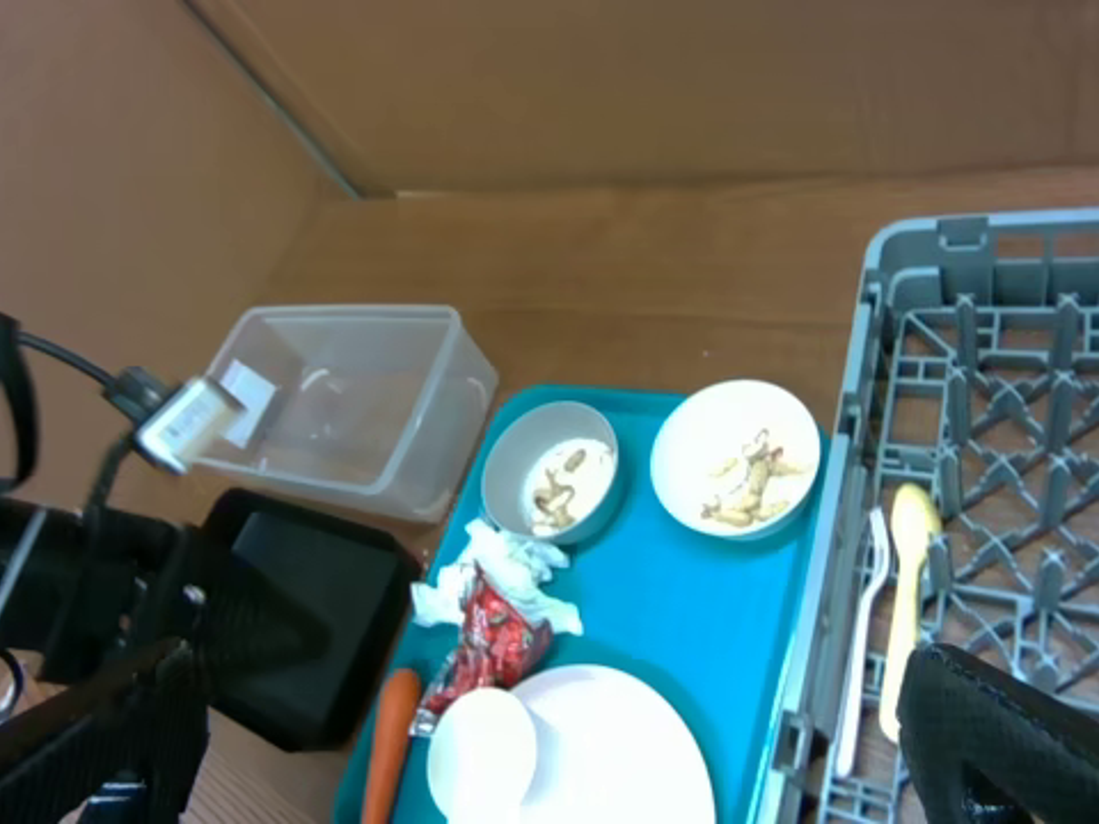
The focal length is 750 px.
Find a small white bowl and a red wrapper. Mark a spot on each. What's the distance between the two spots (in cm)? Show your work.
Small white bowl: pixel (738, 408), depth ≈ 56.1 cm
Red wrapper: pixel (504, 642), depth ≈ 52.2 cm
Gap in the image plane ≈ 23.9 cm
Depth gap = 56.1 − 52.2 = 3.9 cm
Total distance = √(gap in the image plane² + depth gap²) = √(23.9² + 3.9²) = 24.2 cm
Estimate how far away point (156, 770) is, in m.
0.084
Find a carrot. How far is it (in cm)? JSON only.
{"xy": [404, 685], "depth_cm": 57.9}
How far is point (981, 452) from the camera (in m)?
0.476
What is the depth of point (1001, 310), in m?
0.511
